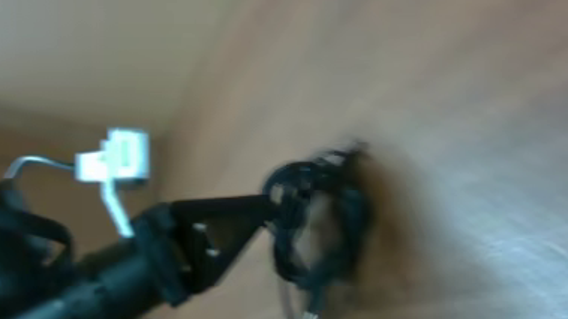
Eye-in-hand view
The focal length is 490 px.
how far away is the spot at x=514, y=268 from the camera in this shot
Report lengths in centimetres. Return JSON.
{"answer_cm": 19.6}
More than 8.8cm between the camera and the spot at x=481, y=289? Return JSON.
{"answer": true}
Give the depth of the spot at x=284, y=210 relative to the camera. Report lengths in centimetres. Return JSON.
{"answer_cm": 35.2}
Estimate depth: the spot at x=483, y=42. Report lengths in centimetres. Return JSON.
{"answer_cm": 23.6}
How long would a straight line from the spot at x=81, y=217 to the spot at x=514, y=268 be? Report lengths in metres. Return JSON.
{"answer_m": 0.940}
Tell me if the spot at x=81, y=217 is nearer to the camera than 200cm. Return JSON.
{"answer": true}
